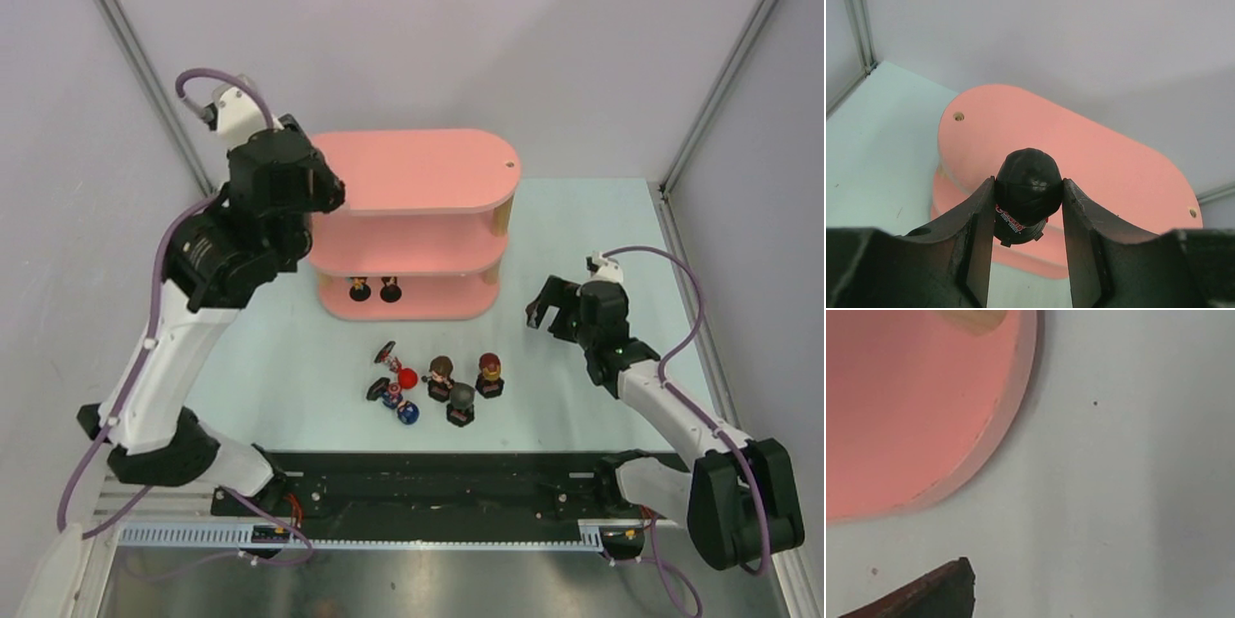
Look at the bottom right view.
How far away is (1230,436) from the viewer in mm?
237

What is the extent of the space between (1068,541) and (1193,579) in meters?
0.064

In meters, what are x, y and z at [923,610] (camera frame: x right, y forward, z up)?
(-0.021, 0.120, -0.030)

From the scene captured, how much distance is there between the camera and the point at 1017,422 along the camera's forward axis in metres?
0.298

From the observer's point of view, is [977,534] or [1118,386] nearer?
[1118,386]

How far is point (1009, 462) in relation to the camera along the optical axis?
0.975ft

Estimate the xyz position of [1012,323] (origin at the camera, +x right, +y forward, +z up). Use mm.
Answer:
(-7, 273, 64)

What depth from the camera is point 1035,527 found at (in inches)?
11.16

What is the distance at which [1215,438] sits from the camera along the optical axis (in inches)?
9.47

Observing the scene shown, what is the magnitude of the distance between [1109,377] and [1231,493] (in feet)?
0.270

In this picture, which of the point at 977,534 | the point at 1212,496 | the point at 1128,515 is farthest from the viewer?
the point at 977,534

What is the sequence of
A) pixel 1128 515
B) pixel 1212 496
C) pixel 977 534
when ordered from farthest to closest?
pixel 977 534
pixel 1128 515
pixel 1212 496

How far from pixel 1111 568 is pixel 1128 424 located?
0.221ft

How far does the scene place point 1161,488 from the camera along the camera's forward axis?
251 millimetres

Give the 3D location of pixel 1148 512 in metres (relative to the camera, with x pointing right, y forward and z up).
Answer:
(0.054, 0.253, -0.022)

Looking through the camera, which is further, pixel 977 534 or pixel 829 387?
pixel 829 387

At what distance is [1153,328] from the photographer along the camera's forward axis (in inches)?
10.43

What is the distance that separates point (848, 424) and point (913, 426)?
4.4 cm

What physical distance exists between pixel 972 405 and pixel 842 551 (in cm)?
13.5

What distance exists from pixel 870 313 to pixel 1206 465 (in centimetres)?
19.4

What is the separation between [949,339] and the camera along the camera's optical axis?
290 millimetres

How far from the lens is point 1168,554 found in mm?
244
